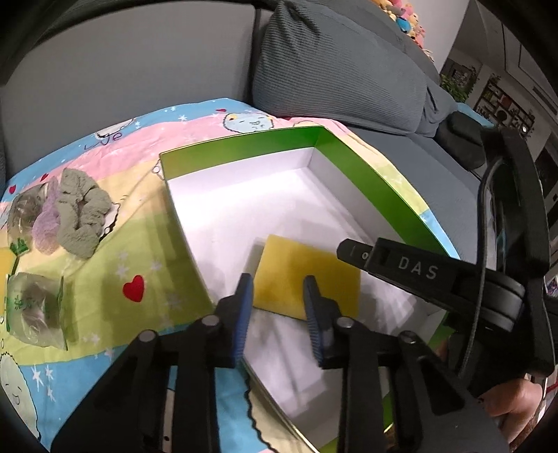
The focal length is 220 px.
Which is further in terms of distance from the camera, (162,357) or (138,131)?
(138,131)

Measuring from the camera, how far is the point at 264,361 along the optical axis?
0.467 ft

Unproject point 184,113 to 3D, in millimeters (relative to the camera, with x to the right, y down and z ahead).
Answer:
(-200, -239, 369)

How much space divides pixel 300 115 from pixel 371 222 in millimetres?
342

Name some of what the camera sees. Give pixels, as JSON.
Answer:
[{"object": "grey sofa", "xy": [122, 70]}]

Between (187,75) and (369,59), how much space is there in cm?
45.6

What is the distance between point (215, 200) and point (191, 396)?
0.20 m

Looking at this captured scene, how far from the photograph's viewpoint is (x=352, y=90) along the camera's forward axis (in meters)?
0.42

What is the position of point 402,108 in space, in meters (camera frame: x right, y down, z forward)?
(0.404, -0.392, 0.540)

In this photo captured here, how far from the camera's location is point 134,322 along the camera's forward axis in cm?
13.5

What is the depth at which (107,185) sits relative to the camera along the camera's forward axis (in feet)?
0.71

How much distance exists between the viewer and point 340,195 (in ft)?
0.86

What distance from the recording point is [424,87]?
0.57 metres

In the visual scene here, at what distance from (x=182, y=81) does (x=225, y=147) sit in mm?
361

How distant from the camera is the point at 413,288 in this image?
0.253 feet

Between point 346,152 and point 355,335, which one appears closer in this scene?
point 355,335

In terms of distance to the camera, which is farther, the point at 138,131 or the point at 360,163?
the point at 138,131

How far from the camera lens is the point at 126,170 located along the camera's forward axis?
0.24 m
